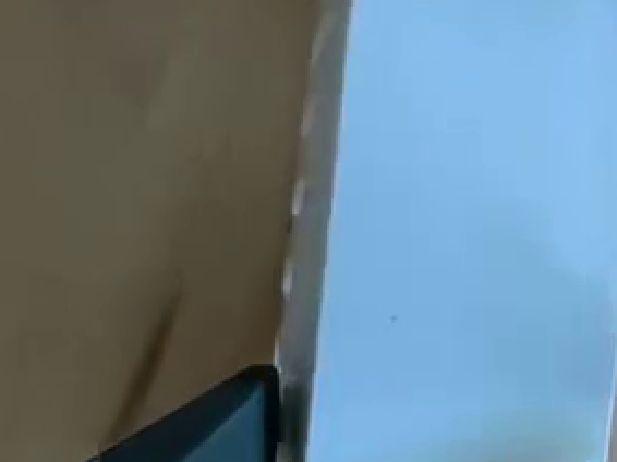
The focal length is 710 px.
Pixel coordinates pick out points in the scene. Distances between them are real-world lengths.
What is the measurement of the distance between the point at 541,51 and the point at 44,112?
0.103 meters

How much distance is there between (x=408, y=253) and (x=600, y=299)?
0.101 ft

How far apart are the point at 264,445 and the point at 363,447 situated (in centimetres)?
1.3

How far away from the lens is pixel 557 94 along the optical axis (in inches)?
4.01

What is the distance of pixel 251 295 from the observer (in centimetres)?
15.9

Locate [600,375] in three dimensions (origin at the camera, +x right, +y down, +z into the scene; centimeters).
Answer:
(4.4, 2.2, 10.0)

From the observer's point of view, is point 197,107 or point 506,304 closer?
point 506,304

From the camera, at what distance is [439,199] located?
0.099 m

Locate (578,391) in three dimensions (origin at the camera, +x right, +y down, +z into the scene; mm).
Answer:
(40, 24, 99)

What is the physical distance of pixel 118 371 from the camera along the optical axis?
15.7cm

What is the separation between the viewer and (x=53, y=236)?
0.156 meters

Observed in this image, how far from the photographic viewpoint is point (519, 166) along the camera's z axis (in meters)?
0.101

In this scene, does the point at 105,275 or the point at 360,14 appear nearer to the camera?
the point at 360,14

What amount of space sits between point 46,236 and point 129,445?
9.0 centimetres

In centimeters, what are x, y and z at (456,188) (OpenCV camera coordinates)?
(2.1, -0.6, 9.9)

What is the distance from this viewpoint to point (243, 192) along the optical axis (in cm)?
15.8

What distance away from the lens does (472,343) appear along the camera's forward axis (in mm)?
98

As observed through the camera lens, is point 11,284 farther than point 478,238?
Yes

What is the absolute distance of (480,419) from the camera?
0.098 metres
